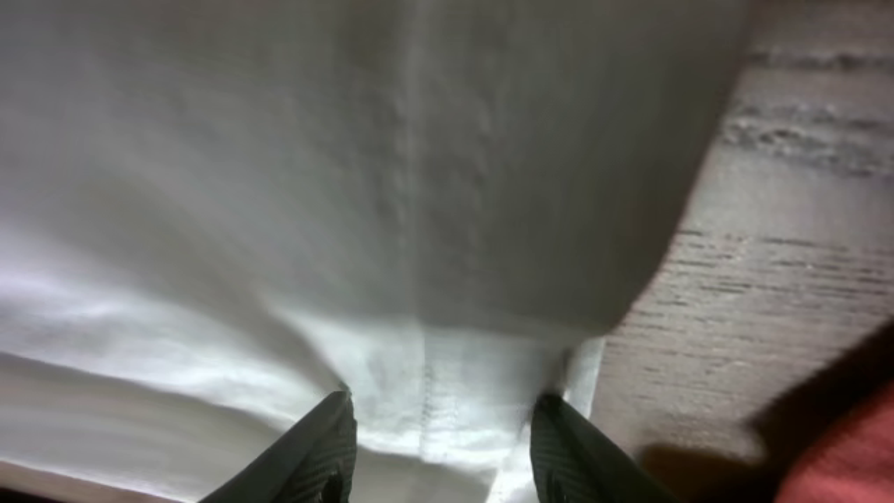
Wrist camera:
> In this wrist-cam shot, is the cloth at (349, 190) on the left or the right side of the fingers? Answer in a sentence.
To line up with the cloth at (349, 190), the gripper must shift left.
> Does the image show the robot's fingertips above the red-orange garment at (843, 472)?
Yes.
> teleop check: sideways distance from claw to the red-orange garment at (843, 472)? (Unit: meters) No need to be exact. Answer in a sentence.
Relative to the jaws, the side-to-side position of the red-orange garment at (843, 472) is 0.07 meters to the right.
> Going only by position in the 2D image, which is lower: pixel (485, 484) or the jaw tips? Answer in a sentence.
In the 2D image, pixel (485, 484) appears lower than the jaw tips.
